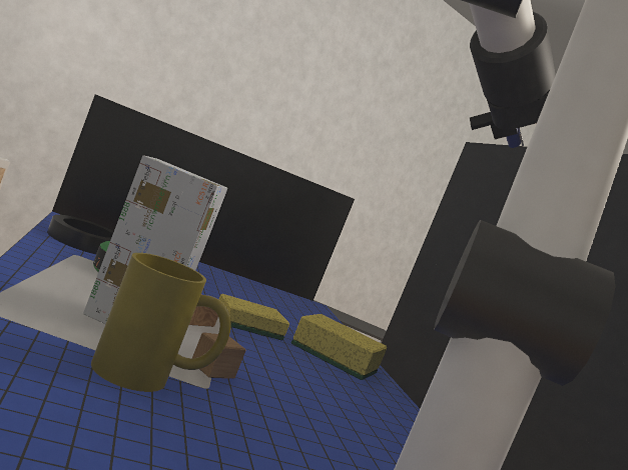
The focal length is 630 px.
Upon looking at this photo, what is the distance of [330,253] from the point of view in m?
1.313

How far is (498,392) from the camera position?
0.984 ft

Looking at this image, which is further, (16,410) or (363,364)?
(363,364)

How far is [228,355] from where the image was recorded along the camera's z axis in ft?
1.988

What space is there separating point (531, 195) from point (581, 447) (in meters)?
0.509

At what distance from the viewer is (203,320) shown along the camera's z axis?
75.2cm

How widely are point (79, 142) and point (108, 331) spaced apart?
2.431 feet

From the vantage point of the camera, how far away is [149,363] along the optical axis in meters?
0.508

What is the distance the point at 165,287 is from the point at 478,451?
285 mm

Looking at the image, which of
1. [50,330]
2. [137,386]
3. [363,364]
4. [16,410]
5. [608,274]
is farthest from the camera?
[363,364]

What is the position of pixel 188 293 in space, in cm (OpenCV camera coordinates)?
(-10.2, 4.8, 51.0)

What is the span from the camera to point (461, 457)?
11.92 inches

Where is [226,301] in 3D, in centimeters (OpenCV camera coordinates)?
(-11.4, 8.7, 81.5)

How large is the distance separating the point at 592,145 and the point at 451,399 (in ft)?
0.487

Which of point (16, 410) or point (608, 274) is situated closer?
point (608, 274)

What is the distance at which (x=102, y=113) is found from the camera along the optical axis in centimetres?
115.7

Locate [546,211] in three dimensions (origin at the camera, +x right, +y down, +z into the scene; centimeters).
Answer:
(11.5, -1.2, 31.1)

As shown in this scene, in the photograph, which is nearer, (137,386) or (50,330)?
(137,386)

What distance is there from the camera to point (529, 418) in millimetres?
804

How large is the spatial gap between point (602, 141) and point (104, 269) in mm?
478

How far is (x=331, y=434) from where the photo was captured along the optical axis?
58.2 cm

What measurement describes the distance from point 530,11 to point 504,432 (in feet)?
1.211

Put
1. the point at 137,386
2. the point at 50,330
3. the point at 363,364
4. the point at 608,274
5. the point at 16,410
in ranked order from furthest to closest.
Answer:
the point at 363,364
the point at 50,330
the point at 137,386
the point at 16,410
the point at 608,274
